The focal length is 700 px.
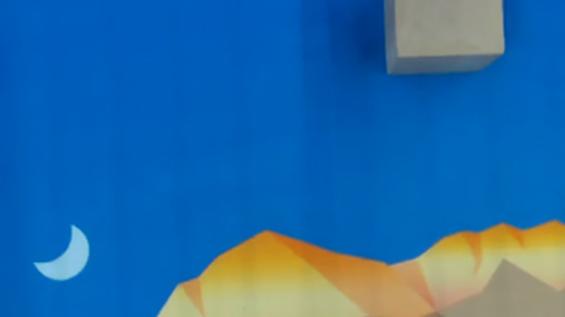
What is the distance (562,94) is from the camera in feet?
1.472

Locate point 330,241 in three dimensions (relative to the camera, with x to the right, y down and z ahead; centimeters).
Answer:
(3.1, 5.3, 45.3)

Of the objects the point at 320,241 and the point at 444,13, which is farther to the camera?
the point at 320,241

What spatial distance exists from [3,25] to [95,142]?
99mm

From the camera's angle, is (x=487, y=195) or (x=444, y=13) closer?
(x=444, y=13)

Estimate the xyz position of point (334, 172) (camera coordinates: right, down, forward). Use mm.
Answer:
(34, 9, 455)

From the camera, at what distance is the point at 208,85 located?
46.2cm

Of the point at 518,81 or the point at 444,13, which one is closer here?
the point at 444,13

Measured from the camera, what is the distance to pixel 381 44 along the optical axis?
0.457 m

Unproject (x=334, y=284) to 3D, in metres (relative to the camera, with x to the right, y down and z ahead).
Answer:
(0.034, 0.081, 0.452)

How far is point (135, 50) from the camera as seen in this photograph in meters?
0.466

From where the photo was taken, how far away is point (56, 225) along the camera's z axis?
18.25 inches

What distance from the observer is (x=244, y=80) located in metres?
0.461

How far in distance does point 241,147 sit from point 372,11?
0.123 meters

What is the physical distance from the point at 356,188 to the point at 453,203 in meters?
0.063

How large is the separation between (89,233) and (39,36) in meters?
0.134

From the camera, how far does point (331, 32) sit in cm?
45.9

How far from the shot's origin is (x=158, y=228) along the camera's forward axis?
460 millimetres

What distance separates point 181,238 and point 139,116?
0.084m

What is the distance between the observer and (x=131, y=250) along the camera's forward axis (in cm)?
46.0

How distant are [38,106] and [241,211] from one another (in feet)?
0.493
